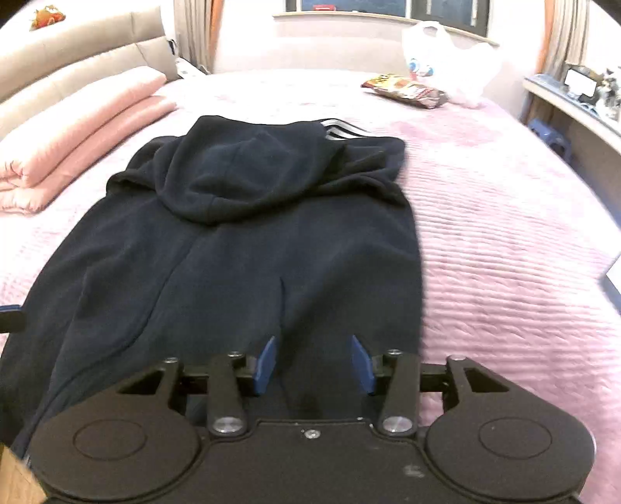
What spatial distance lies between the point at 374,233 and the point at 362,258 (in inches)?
1.74

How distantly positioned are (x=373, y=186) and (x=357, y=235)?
0.09m

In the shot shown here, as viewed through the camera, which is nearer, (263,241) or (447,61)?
(263,241)

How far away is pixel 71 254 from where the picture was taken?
29.7cm

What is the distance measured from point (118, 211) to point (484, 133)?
86.4 cm

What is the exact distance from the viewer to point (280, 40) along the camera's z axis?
5.308ft

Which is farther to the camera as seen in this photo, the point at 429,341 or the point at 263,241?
the point at 263,241

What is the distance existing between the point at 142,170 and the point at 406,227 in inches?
16.47

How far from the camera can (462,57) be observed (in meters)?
0.82

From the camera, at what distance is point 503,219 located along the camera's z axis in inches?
13.84

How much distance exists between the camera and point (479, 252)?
303 mm

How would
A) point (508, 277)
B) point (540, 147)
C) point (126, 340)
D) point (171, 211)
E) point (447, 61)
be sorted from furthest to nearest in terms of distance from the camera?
point (447, 61) > point (540, 147) > point (171, 211) > point (508, 277) > point (126, 340)

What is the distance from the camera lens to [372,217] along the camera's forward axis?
0.32 meters

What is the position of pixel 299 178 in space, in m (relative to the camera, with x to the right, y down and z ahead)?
(-0.018, -0.115, 0.353)

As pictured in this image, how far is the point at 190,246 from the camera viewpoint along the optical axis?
1.008 ft

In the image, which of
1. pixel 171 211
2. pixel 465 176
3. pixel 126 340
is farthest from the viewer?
pixel 465 176

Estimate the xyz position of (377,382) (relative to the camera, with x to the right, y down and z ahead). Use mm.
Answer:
(20, 35, 83)

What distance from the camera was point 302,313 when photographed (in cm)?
24.4

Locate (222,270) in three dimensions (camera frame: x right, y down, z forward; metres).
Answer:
(-0.092, 0.001, 0.281)

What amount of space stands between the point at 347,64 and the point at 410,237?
6.586 ft

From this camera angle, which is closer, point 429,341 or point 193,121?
point 429,341

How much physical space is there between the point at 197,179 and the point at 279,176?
0.11 meters

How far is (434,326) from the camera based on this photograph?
24.0cm
